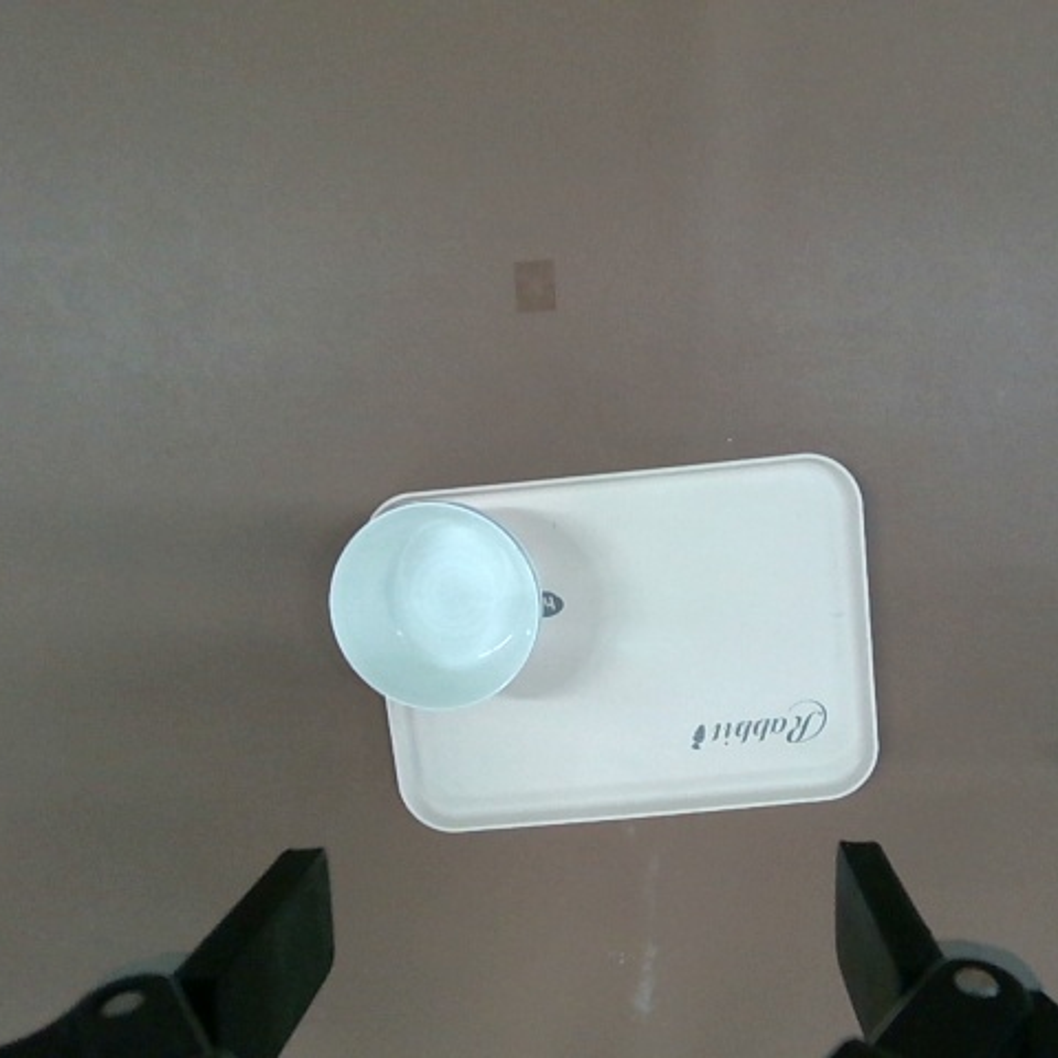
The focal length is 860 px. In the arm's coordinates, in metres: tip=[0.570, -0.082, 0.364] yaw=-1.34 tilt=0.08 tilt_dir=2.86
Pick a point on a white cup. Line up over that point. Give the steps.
White cup: at (437, 594)
Going straight down, the gripper lands at: (647, 547)
Offset right in the image ≈ -0.128 m
Offset up in the image ≈ -0.024 m
Image right, in the arm's axes = (cos(yaw), sin(yaw)) = (cos(-1.34), sin(-1.34)) = (0.229, -0.973)
Image up, in the arm's axes = (-sin(yaw), cos(yaw)) = (0.973, 0.229)
Move = offset right * image right + offset up * image up = -0.128 * (0.229, -0.973) + (-0.024) * (0.973, 0.229) = (-0.053, 0.119) m
New position = tip + move = (0.570, -0.082) + (-0.053, 0.119) = (0.517, 0.037) m
Length of the move = sqrt((-0.053)^2 + 0.119^2) = 0.130 m
Already lined up (within 0.02 m)? 0.130 >= 0.02, so no
